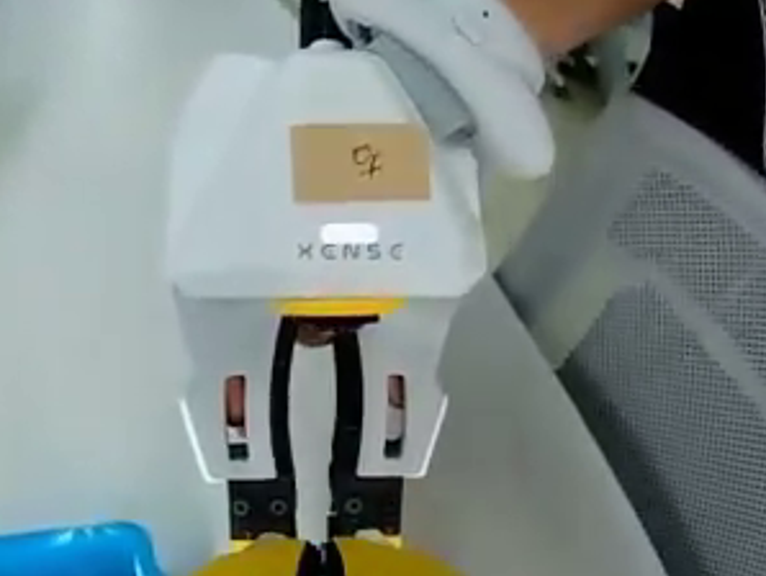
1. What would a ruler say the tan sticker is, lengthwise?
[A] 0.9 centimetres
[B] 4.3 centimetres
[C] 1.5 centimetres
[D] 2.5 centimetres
[D] 2.5 centimetres
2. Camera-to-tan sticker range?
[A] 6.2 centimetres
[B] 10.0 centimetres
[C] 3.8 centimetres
[B] 10.0 centimetres
